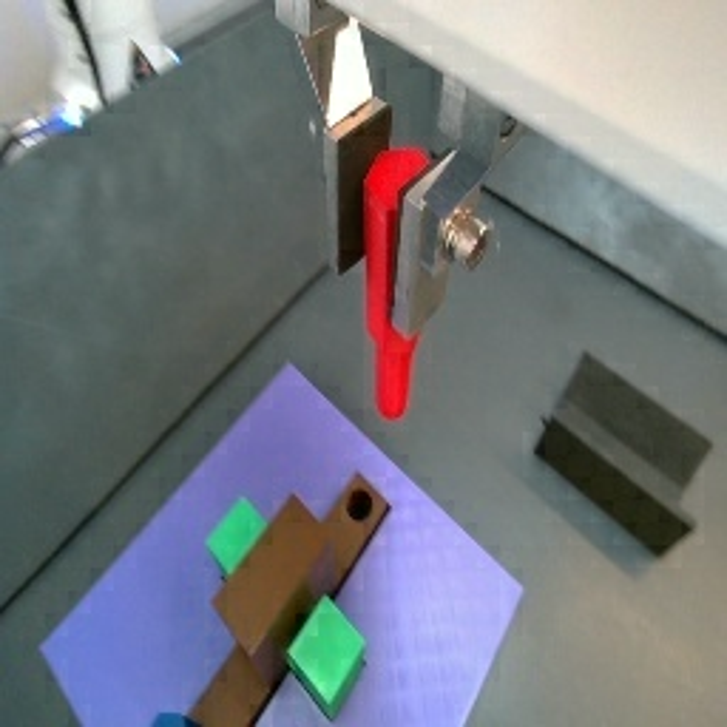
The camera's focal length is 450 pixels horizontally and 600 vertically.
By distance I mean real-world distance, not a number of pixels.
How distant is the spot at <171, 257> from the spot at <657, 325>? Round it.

52 centimeters

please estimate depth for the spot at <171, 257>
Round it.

42 centimeters

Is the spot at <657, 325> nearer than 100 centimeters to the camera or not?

yes

